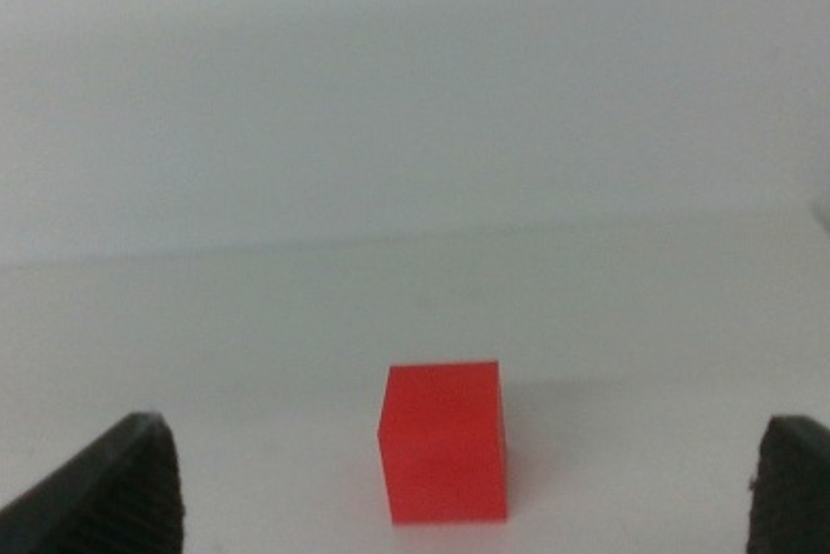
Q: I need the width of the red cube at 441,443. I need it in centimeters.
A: 5.0
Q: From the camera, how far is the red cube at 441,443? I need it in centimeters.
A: 38.2
